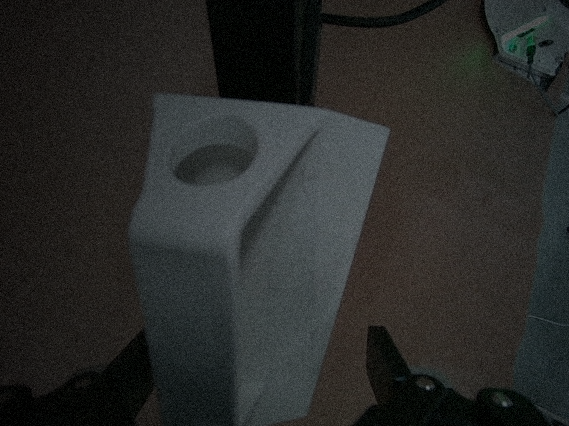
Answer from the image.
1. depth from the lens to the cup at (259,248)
approx. 8.7 cm
